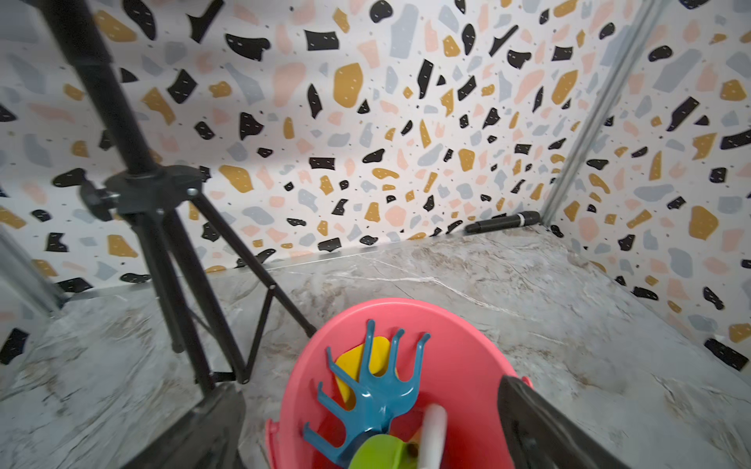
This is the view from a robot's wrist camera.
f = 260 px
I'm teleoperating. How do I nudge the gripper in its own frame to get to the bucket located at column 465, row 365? 10.1 centimetres right, 14.8 centimetres down, 13.5 centimetres forward
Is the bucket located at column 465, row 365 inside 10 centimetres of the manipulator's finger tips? nope
